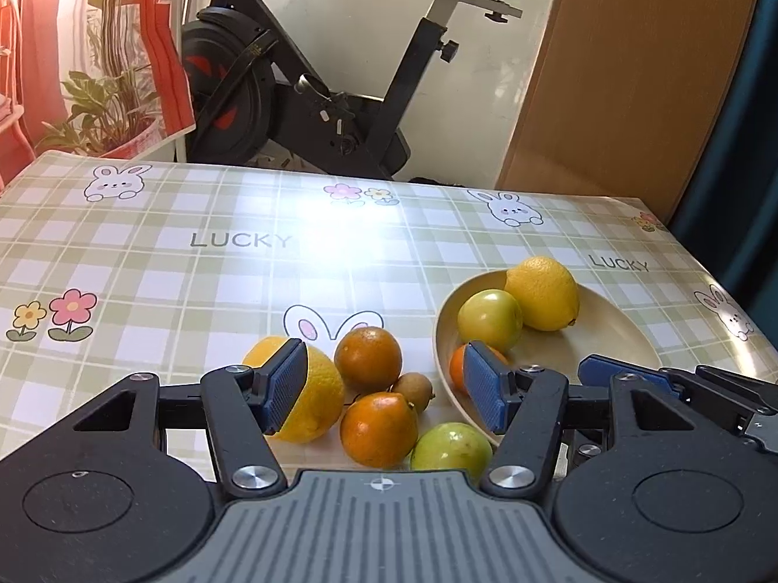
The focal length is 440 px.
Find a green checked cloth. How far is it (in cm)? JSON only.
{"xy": [160, 269], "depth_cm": 32.2}
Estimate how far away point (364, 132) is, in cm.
109.8
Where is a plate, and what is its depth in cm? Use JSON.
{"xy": [603, 329], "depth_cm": 33.5}
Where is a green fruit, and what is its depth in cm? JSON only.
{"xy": [490, 316], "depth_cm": 28.7}
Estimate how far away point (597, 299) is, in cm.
34.7
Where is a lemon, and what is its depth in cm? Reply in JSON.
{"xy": [545, 290], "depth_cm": 30.9}
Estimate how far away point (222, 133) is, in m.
1.181
